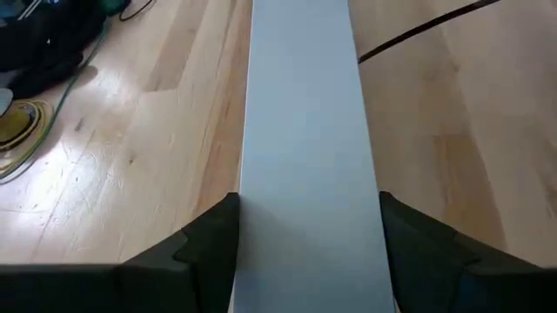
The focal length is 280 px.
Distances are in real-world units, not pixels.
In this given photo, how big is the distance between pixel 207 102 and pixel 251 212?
21.2cm

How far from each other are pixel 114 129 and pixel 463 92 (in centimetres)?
33.3

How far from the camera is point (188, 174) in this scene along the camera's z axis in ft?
0.81

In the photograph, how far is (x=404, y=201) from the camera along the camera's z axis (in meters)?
0.19

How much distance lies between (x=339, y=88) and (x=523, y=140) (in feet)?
0.53

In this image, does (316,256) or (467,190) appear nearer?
(316,256)

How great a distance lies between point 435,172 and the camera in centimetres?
19.5

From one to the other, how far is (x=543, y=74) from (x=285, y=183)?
0.787 ft

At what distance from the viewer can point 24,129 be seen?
0.34 metres

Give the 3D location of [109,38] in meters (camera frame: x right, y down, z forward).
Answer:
(-0.248, -0.174, 0.404)

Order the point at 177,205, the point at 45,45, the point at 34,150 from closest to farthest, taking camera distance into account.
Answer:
the point at 177,205 → the point at 34,150 → the point at 45,45

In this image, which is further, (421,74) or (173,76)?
(173,76)

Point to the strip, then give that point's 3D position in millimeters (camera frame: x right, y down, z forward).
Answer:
(304, 156), at (9, -1, 106)

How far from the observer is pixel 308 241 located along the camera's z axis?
0.09 m

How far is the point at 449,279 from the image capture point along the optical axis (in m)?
0.06

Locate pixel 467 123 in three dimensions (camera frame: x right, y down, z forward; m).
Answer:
(0.140, -0.026, 0.208)

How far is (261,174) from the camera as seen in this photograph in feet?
0.34

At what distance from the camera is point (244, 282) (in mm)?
89
